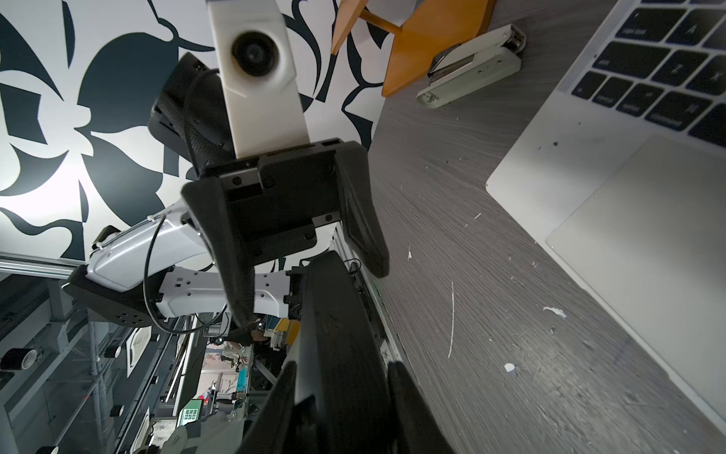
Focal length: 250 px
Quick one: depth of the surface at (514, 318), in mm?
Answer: It's roughly 222 millimetres from the lens.
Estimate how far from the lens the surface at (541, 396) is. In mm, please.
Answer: 191 millimetres from the camera.
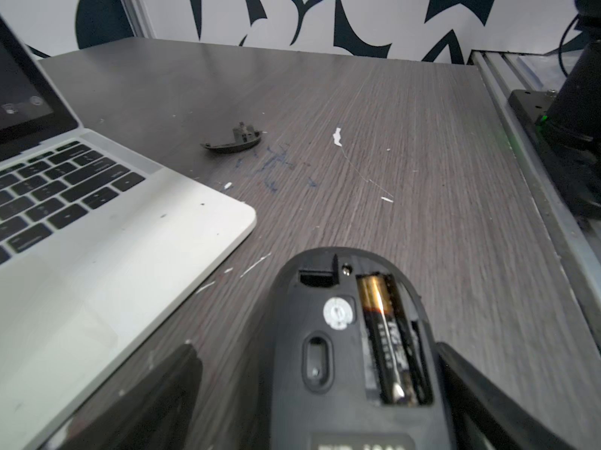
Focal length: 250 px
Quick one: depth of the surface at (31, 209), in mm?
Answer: It's roughly 162 millimetres from the lens.
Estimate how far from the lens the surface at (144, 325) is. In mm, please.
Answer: 111 millimetres from the camera.
